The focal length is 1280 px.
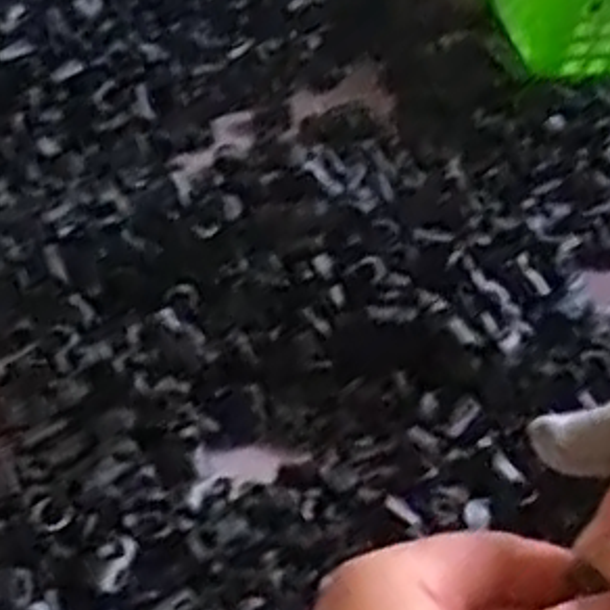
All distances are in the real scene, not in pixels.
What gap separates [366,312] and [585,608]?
17.3 centimetres

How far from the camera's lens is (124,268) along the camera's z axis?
19.71 inches

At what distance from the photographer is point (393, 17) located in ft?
2.176

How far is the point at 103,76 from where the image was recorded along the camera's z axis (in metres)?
0.599

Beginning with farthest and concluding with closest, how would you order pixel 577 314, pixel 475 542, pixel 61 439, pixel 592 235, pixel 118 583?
1. pixel 592 235
2. pixel 577 314
3. pixel 61 439
4. pixel 118 583
5. pixel 475 542

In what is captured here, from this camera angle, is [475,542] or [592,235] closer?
[475,542]

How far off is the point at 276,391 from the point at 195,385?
3.2 cm

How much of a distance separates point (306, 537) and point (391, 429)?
0.180 feet

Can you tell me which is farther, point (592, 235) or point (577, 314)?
point (592, 235)

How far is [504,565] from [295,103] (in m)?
0.325

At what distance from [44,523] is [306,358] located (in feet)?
0.395

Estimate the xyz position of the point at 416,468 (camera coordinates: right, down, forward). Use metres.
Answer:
(0.039, 0.057, 0.442)

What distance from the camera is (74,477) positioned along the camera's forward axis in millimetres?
443

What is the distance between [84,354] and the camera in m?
0.475

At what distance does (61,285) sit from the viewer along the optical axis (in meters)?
0.496

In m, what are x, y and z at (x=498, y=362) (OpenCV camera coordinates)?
(0.073, 0.022, 0.479)

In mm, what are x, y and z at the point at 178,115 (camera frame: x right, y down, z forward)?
(-59, -89, 608)

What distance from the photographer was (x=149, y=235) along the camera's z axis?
1.658 ft

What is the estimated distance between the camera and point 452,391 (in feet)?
1.533

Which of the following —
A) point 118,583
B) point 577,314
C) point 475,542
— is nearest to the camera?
point 475,542

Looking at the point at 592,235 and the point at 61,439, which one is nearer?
the point at 61,439

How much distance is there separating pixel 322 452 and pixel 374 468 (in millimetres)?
24

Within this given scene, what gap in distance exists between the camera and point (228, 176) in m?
0.527
